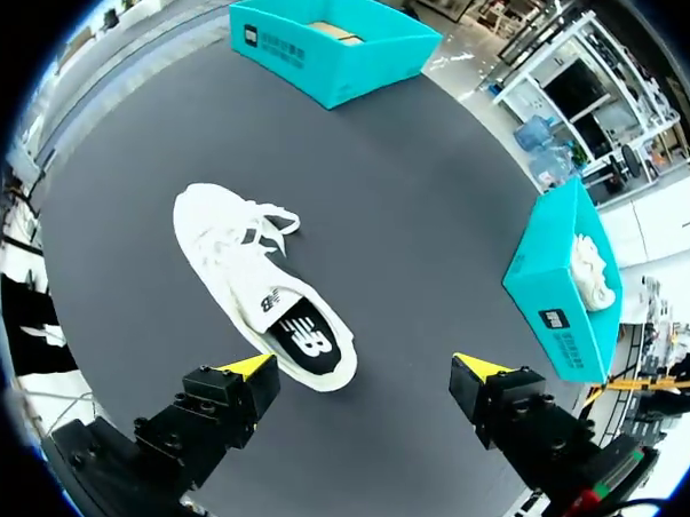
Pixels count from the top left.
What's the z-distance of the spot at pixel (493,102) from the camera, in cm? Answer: 179.3 cm
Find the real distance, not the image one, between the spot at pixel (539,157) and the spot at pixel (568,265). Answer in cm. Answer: 218.6 cm
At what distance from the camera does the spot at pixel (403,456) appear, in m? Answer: 0.266 m
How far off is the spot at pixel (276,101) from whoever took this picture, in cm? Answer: 35.3 cm
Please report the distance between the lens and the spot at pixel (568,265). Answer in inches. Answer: 9.0 in
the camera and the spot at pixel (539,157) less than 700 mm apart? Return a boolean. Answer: false
